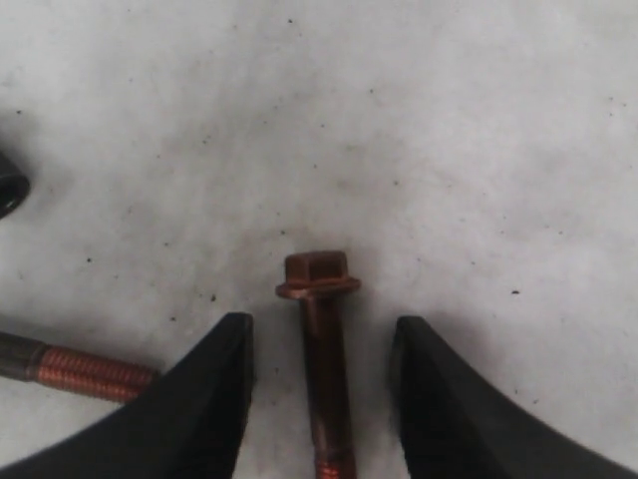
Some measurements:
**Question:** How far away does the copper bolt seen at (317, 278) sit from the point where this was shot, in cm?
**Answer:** 11.0 cm

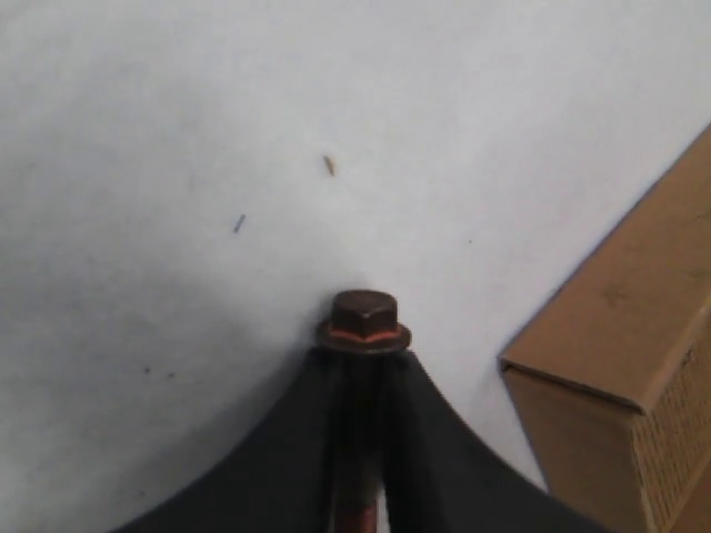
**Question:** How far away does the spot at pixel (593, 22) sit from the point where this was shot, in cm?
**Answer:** 16.9 cm

